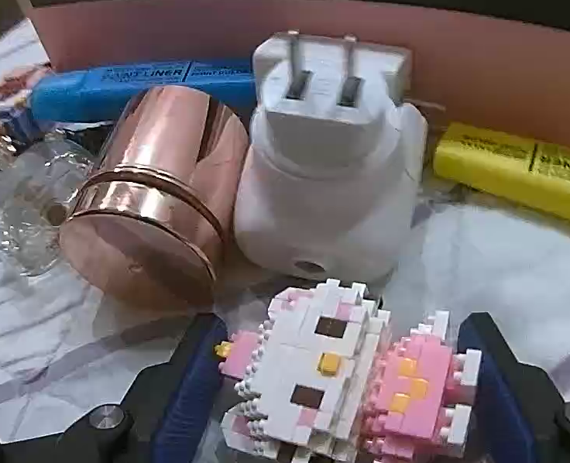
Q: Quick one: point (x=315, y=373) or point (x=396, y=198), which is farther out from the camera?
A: Point (x=396, y=198).
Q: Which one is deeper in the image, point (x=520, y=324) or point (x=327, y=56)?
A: Point (x=327, y=56).
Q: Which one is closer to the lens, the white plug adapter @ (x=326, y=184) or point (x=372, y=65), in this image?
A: The white plug adapter @ (x=326, y=184).
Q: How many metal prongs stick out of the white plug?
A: Two.
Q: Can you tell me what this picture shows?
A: A gripper's dark fingers are around a white and pink cat-like figure made of tiny bricks, with a white plug-in device, a shiny copper-coloured container, and blue and yellow markers behind it on a pale cloth.
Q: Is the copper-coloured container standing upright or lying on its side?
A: Lying on its side.
